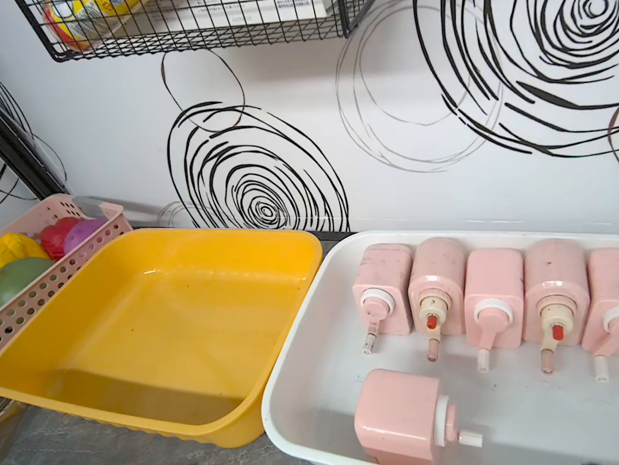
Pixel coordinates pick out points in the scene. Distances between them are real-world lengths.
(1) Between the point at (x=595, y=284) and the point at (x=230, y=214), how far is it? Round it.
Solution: Looks like 0.58 metres.
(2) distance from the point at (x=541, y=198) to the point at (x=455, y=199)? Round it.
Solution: roughly 0.11 metres
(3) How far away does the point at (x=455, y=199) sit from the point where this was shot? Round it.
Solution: It's 0.51 metres away.
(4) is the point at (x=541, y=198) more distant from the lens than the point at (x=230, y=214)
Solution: no
